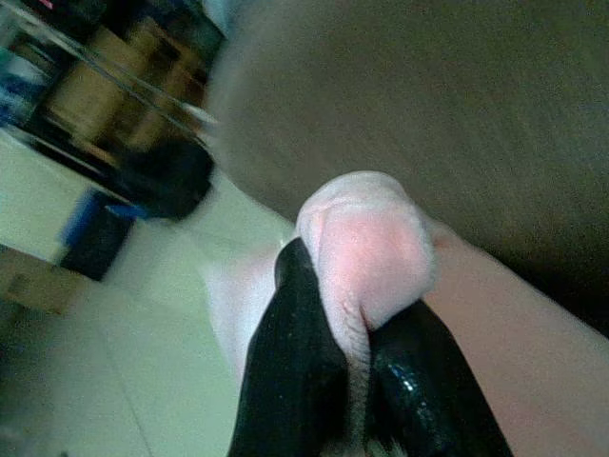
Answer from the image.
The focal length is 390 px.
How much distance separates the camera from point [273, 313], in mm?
65 mm
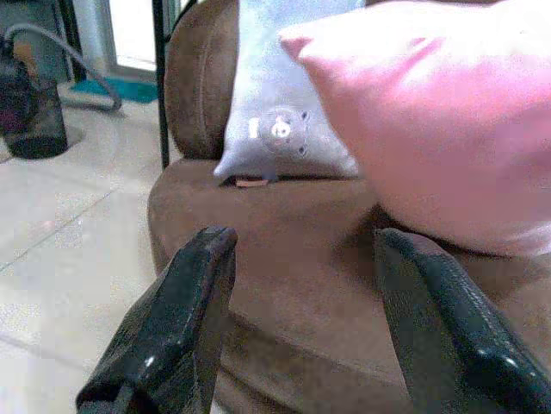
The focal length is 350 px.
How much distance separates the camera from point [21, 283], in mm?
827 mm
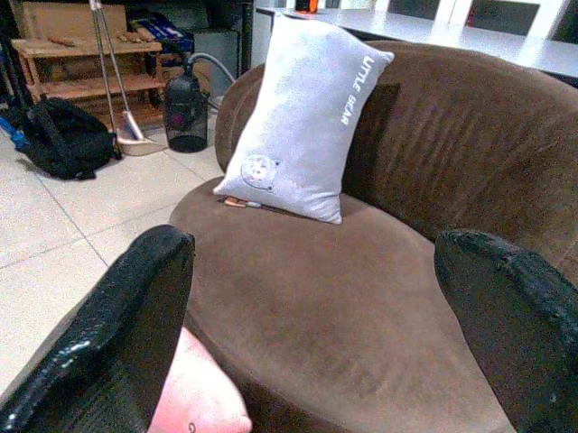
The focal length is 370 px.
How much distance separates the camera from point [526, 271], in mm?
71 mm
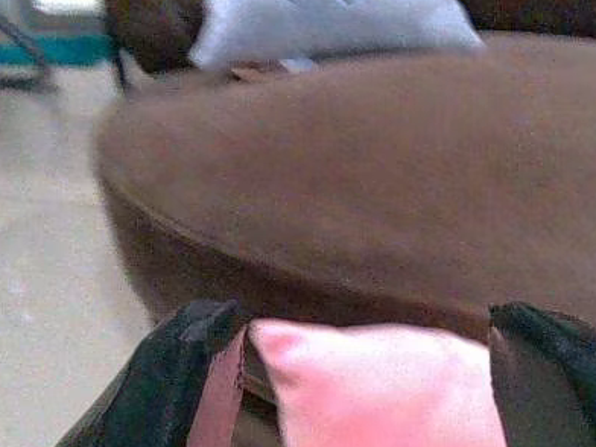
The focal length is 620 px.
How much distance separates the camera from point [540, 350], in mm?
80 mm
